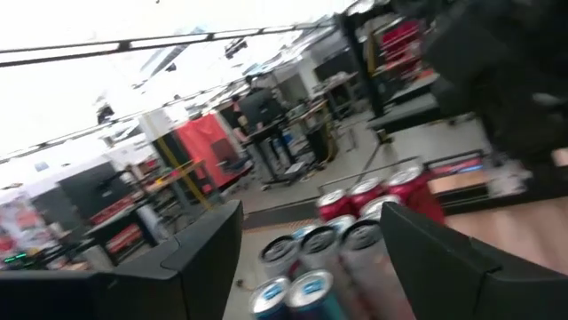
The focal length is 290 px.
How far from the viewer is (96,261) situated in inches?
114.19

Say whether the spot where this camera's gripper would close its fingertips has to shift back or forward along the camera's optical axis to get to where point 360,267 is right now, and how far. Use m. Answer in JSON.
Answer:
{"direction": "forward", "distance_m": 0.185}

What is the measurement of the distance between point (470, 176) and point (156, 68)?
5.173 m

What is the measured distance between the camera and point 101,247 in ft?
9.160

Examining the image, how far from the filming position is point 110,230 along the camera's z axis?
2.829 m

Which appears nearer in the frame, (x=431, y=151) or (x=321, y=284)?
(x=321, y=284)

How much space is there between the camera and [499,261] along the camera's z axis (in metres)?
0.061

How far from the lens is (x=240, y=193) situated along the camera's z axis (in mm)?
5344

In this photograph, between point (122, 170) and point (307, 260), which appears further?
point (122, 170)

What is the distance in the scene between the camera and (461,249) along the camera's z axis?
67 mm

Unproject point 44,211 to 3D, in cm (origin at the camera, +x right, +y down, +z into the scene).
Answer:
(-278.2, 55.6, 327.1)

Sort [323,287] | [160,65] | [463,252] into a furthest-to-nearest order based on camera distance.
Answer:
[160,65], [323,287], [463,252]

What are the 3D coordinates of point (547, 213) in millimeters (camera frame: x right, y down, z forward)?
(435, 85, 475)

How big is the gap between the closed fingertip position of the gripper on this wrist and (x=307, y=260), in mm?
238

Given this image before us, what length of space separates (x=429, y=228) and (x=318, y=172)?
14.234 feet

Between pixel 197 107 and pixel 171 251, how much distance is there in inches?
218.11

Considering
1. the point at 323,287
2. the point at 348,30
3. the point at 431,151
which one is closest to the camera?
the point at 323,287

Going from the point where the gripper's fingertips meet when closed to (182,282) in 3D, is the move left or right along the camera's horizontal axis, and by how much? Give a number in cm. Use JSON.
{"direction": "left", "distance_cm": 3.1}

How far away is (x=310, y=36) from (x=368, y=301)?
572.2cm

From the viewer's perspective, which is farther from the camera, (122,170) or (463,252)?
(122,170)

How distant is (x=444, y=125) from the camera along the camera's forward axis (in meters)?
3.434

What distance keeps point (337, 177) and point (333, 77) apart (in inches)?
101.13

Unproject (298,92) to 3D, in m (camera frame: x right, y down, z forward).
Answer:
(0.232, -1.354, 5.516)

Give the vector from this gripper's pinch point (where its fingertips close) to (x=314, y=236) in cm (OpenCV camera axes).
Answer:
(2.5, 7.3, 25.3)

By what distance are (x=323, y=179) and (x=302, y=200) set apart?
1.734 feet

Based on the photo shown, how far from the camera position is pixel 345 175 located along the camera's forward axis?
365.5 cm

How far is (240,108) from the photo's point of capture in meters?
4.257
